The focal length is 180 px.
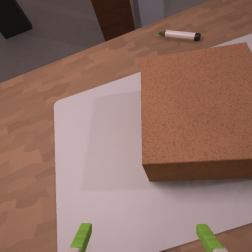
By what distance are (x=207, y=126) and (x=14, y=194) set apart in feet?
0.97

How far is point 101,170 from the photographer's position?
27.5 centimetres

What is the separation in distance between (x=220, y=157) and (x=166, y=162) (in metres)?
0.05

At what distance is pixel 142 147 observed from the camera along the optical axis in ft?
0.66

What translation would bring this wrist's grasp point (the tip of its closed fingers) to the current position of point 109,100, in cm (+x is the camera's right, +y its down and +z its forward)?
(-4.3, -12.4, 20.8)

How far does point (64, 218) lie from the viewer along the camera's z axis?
0.25 meters

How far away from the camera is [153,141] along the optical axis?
0.662ft

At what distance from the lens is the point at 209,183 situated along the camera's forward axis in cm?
23.1

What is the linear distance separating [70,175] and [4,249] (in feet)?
0.41

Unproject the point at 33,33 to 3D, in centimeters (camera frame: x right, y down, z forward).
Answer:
(-120.5, -120.7, 242.3)

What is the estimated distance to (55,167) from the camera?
295 mm

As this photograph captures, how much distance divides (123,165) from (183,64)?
16.6 centimetres

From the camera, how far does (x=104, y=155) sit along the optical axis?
0.29m

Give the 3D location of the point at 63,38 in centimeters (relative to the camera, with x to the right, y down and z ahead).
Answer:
(-73.1, -102.3, 218.1)

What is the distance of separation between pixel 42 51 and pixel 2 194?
221.7 cm

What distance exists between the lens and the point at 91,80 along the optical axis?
390 millimetres

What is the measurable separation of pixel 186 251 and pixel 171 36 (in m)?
0.39

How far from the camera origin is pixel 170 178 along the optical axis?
0.768ft

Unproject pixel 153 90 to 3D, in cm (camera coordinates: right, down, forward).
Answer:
(3.7, -4.6, 23.9)
